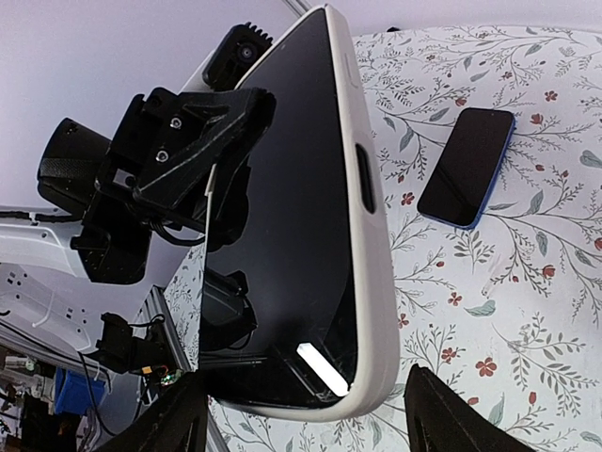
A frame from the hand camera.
Prompt: How far apart are the jaw tips and the phone at pixel (461, 184)?
Response: 0.274 m

